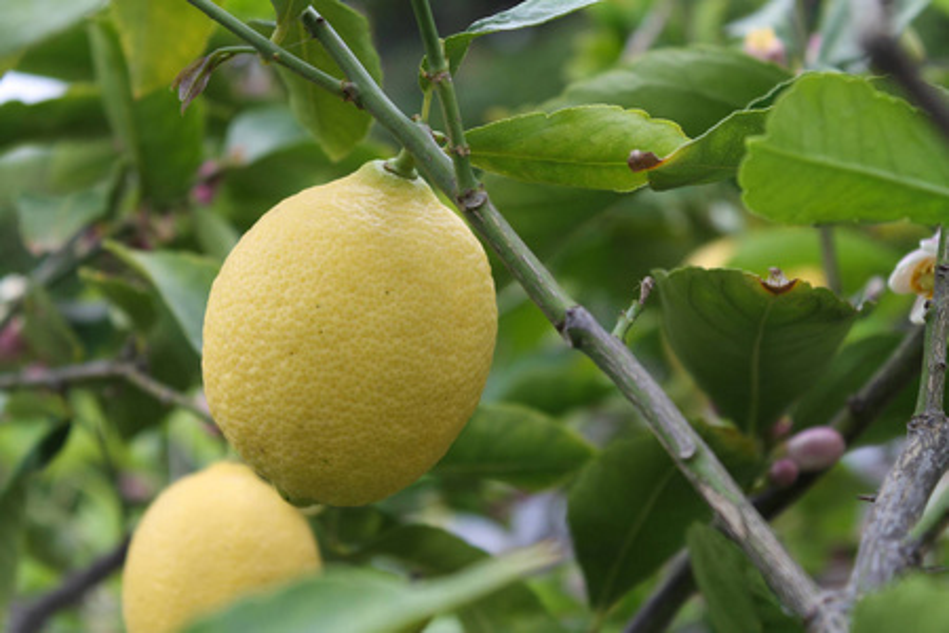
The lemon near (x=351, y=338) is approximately 6 cm in width.
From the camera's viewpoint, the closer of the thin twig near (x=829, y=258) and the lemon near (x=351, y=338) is the lemon.
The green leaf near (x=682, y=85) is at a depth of 45 cm.
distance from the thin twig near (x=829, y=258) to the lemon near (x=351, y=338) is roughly 21 cm
